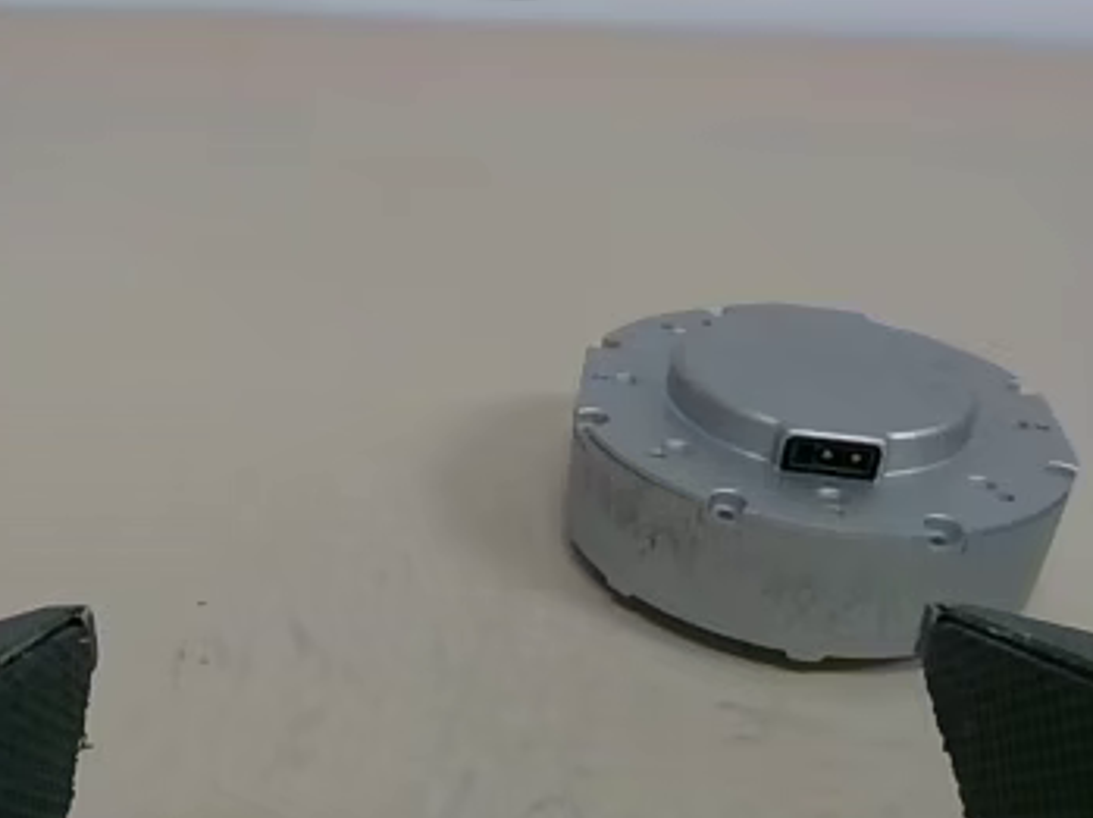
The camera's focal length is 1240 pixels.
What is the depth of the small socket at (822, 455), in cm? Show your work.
True size ≈ 1.5 cm
Edges: (782, 451), (882, 461)
Apparent size = √((882 − 782)² + (461 − 451)²) = 100 px
Depth = focal length × true size ÷ apparent size = 1240 × 1.5 ÷ 100 = 18.6 cm
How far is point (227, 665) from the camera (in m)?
0.197
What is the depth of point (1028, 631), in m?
0.090
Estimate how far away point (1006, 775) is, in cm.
8.9
